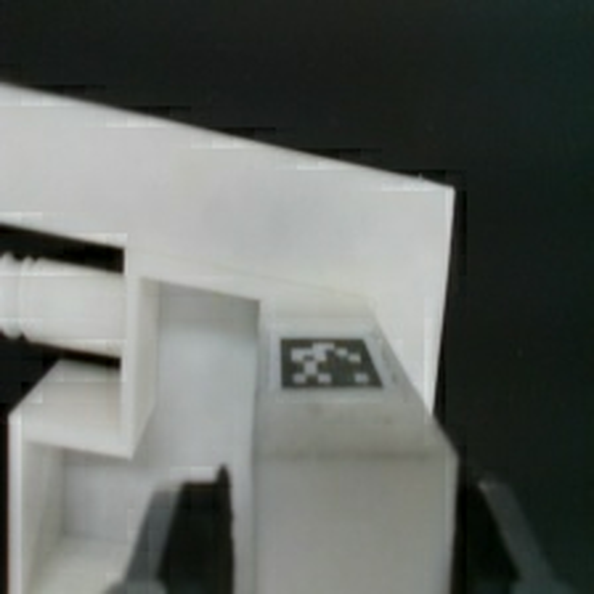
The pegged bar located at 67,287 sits 131 millimeters from the camera.
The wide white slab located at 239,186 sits 118 millimeters from the camera.
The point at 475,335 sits 157 millimeters from the camera.
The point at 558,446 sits 165 millimeters from the camera.
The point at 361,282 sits 123 millimeters from the camera.
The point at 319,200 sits 120 millimeters from the camera.
